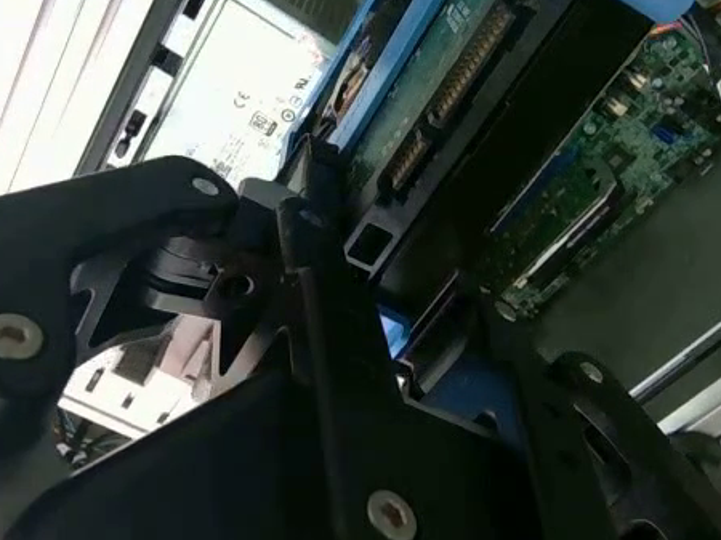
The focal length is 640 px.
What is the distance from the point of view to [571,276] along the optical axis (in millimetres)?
520

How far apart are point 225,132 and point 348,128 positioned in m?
0.159

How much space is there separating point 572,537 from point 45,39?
18.90 inches

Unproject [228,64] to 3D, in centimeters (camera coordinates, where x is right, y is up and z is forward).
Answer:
(-6.0, 9.4, 28.5)

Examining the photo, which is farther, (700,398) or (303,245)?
(700,398)

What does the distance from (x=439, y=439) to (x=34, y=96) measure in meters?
0.479

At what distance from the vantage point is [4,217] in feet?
0.261

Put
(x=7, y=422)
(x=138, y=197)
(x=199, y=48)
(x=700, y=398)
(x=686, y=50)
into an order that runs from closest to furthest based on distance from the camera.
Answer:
(x=7, y=422) < (x=138, y=197) < (x=199, y=48) < (x=686, y=50) < (x=700, y=398)

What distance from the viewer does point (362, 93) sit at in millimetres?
164

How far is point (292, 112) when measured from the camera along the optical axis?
11.82 inches

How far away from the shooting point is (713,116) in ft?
1.422

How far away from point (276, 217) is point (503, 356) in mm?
47

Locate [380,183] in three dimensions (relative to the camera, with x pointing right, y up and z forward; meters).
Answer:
(0.004, 0.018, 0.130)

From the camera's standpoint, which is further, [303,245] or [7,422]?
[303,245]

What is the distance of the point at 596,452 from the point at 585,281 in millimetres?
420

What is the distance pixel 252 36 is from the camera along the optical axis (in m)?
0.277

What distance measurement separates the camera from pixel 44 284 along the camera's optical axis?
0.244 feet

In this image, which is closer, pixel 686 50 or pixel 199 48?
pixel 199 48

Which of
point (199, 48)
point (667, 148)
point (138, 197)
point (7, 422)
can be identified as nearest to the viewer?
point (7, 422)

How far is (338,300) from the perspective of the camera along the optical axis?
0.093 meters

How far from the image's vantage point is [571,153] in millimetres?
452

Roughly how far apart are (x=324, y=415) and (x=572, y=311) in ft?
1.513

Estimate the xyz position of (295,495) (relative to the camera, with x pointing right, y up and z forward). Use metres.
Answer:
(-0.007, -0.025, 0.070)
